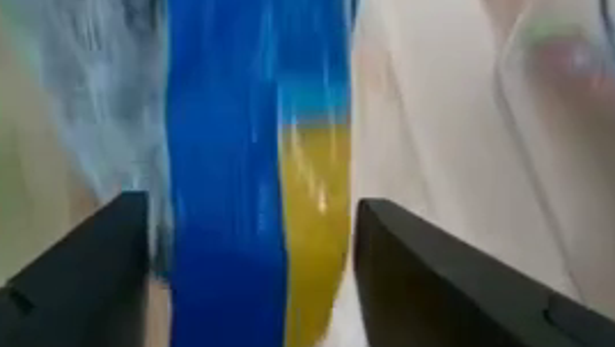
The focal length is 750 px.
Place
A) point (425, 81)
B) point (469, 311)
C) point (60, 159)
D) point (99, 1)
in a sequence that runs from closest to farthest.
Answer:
point (469, 311), point (99, 1), point (60, 159), point (425, 81)

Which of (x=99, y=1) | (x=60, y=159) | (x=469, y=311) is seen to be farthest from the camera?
(x=60, y=159)

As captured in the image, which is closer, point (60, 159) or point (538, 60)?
point (60, 159)

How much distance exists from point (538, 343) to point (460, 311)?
0.010 meters

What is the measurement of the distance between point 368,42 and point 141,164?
20.9 cm

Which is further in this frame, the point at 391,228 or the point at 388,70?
the point at 388,70

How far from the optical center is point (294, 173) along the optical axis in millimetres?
92

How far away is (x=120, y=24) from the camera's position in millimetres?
104

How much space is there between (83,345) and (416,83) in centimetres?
25.1

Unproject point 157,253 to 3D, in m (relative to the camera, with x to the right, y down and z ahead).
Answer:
(-0.020, 0.010, 0.096)

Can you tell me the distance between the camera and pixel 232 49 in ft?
0.287

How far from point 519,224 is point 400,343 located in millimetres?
204

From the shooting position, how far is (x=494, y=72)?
309mm

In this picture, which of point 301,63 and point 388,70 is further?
point 388,70

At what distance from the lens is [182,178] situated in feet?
0.289

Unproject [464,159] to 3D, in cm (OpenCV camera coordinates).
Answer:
(5.7, -0.6, 29.3)

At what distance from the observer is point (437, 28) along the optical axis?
313 millimetres

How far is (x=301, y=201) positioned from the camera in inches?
3.65

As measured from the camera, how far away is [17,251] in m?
0.259

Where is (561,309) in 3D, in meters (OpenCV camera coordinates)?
(0.024, 0.013, 0.077)

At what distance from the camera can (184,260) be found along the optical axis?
0.090 metres

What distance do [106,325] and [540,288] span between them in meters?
0.044
